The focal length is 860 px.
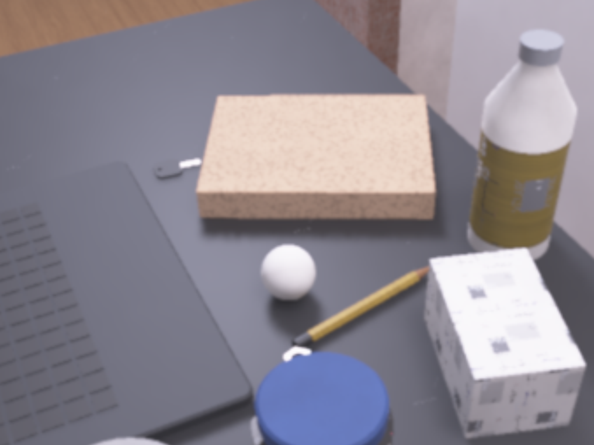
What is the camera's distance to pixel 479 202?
70.2 cm

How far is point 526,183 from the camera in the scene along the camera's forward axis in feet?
2.178

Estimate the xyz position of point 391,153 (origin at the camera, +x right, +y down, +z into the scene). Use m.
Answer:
(0.086, -0.063, 0.794)

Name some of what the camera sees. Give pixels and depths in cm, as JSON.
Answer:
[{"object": "pencil", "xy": [358, 309], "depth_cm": 66.6}, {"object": "box", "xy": [502, 344], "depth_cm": 56.0}, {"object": "bottle", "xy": [523, 151], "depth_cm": 64.8}]

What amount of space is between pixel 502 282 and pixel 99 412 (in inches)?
11.67

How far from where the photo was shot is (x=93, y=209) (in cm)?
77.3

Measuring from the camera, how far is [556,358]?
549 millimetres

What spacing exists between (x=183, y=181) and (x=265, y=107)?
11.5 cm

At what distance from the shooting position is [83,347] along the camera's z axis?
63.7 centimetres

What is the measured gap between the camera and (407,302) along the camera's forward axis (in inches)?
26.88

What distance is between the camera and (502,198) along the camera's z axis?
26.76 inches

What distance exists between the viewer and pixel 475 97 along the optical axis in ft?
4.262

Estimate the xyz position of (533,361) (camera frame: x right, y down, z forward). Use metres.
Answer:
(0.151, 0.089, 0.547)
